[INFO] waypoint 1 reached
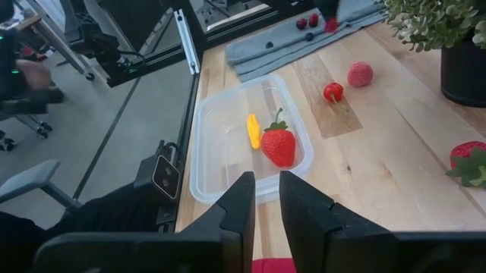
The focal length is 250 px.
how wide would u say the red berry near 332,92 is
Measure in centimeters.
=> 3 centimeters.
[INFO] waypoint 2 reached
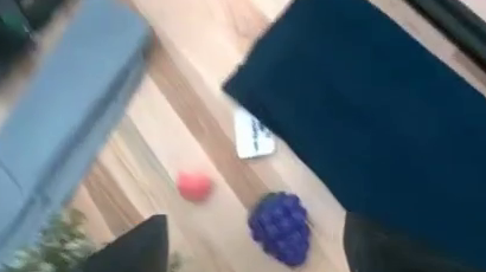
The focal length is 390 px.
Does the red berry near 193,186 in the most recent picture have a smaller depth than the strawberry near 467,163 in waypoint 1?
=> Nope.
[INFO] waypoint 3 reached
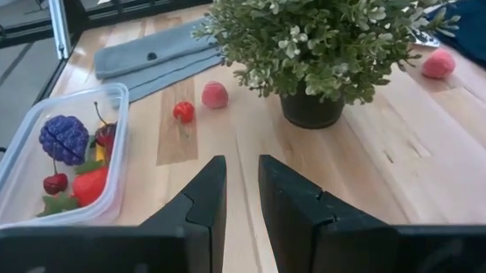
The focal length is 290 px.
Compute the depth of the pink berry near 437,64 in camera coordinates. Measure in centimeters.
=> 32 centimeters.
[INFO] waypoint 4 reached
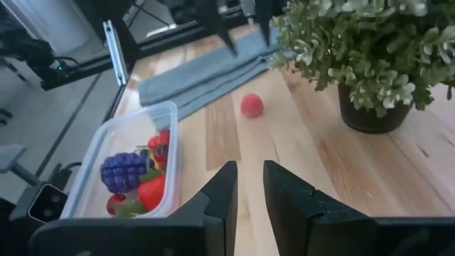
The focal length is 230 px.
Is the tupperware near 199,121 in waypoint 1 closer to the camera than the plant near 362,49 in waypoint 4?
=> Nope.
